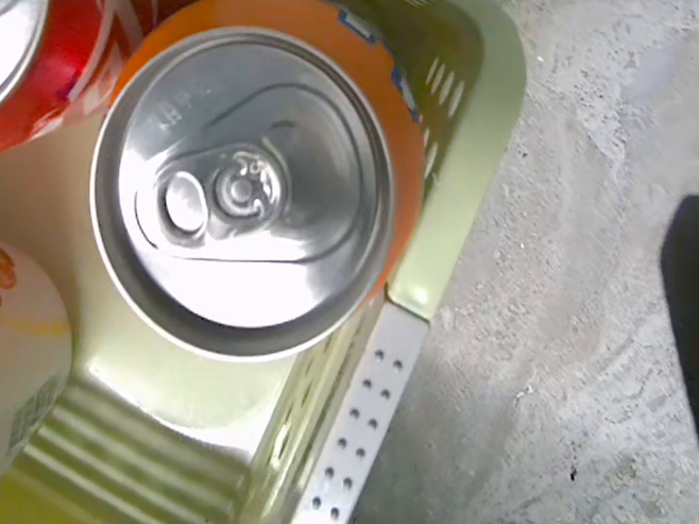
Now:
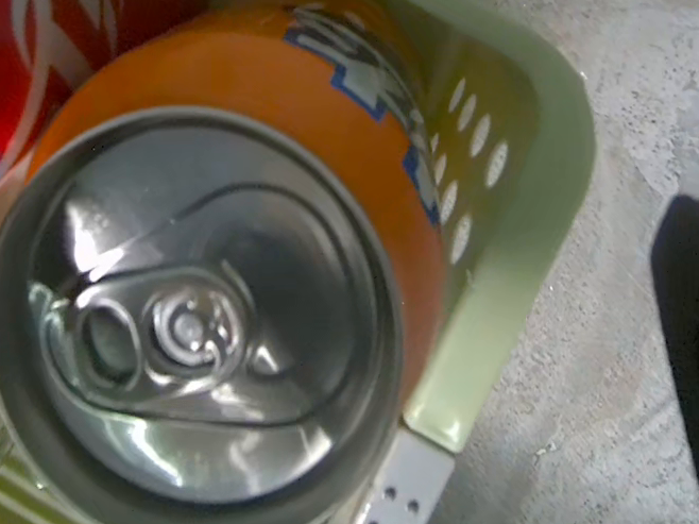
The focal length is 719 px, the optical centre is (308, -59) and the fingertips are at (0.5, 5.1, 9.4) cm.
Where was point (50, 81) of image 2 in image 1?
[113, 27]
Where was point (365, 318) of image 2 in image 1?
[367, 184]
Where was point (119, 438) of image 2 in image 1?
[185, 279]
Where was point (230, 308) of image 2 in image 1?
[272, 173]
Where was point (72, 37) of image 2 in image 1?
out of view
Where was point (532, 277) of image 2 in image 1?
[480, 180]
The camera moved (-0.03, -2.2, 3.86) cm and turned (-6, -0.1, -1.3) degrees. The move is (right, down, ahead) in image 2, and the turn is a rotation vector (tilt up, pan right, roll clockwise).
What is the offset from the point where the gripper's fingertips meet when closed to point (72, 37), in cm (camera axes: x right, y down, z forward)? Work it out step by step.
Same point in image 1: out of view, so can't triangulate
Depth by eye ~ 11.1 cm
Right of the camera = (x - centre x) * depth / focal length = (72 - 308) * 11.1 / 719 = -3.6 cm
Down from the camera = (y - centre y) * depth / focal length = (37 - (-59)) * 11.1 / 719 = 1.5 cm
From the fingertips = (right, down, depth) - fingertips = (-3.6, 1.5, 11.1) - (0.5, 5.1, 9.4) = (-4.1, -3.6, 1.7) cm
Between the fingers? no
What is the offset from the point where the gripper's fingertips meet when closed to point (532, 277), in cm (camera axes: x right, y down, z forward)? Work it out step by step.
Same point in image 1: (480, 180)
Lens distortion: small
Corrected for the turn = (480, 180) rotated by (6, 0.1, 1.3) degrees = (472, 103)
Shift in y = 103 - 277 = -174 px
Pixels from centre = 103 - (-59) = 162 px
Depth = (focal length * move down - pixels from centre * move ahead) / shift = (719 * (-2.2) - 162 * 3.86) / (-174) = (-1581.8 - 625.32) / (-174) = -2207.12 / (-174) = 12.7 cm
Right of the camera ~ 3.9 cm
Down from the camera ~ 5.5 cm
From the fingertips = (right, down, depth) - fingertips = (3.9, 5.5, 12.7) - (0.5, 5.1, 9.4) = (3.4, 0.4, 3.3) cm
Between the fingers? no
